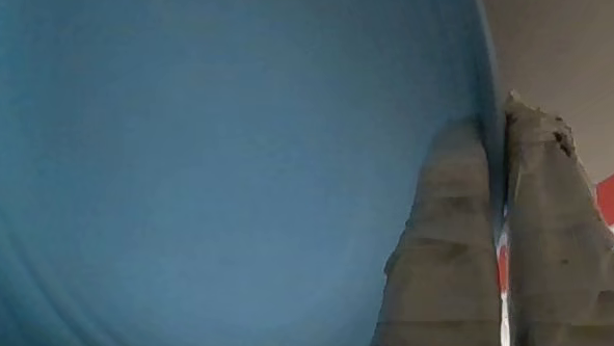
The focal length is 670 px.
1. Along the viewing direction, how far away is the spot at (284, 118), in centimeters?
17.2cm
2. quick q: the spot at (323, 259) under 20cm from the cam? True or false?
true
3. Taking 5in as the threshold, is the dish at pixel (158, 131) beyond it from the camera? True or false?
true
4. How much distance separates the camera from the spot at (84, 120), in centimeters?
20.2cm
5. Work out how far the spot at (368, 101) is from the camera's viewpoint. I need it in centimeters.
15.4cm
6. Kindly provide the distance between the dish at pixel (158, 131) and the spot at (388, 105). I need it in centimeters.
7.3cm
